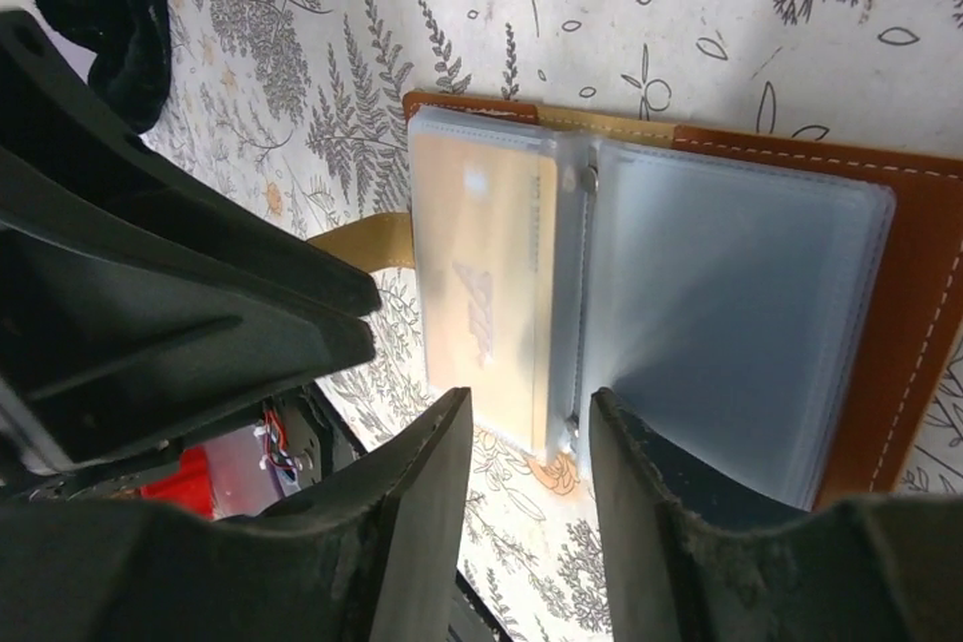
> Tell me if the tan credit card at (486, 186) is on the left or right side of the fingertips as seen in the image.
Left
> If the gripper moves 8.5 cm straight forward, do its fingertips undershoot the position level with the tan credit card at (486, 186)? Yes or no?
No
